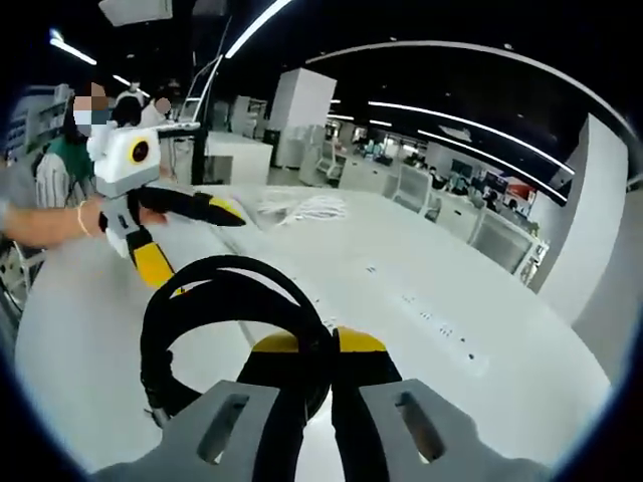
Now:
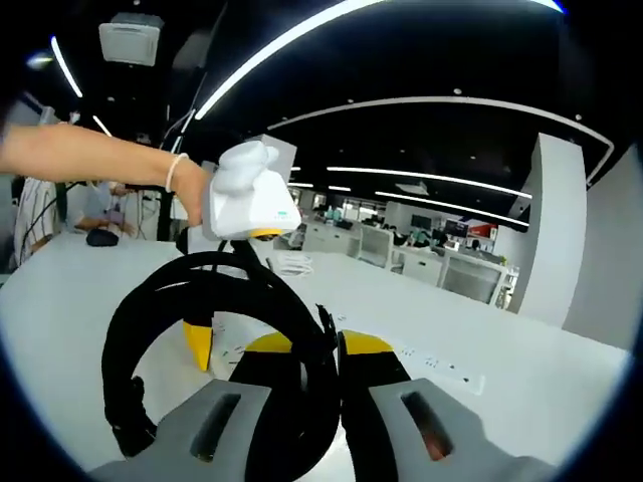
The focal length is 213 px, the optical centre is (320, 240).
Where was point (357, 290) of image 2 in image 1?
[389, 238]
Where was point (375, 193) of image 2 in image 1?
[417, 131]
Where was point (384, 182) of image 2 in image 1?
[427, 121]
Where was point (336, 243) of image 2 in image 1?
[374, 179]
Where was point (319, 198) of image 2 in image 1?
[360, 131]
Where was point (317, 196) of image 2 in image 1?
[358, 129]
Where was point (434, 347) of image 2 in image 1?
[451, 314]
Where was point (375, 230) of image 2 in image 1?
[414, 171]
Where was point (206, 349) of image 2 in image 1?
hidden
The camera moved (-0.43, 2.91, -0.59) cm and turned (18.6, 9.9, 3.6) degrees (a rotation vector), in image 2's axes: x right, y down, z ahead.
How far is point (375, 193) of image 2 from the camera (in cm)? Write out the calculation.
Same point in image 1: (417, 131)
Lens distortion: too large to triangulate
Depth ~ 492.4 cm
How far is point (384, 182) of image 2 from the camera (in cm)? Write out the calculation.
Same point in image 1: (427, 121)
Lens distortion: too large to triangulate
Depth ~ 474.3 cm
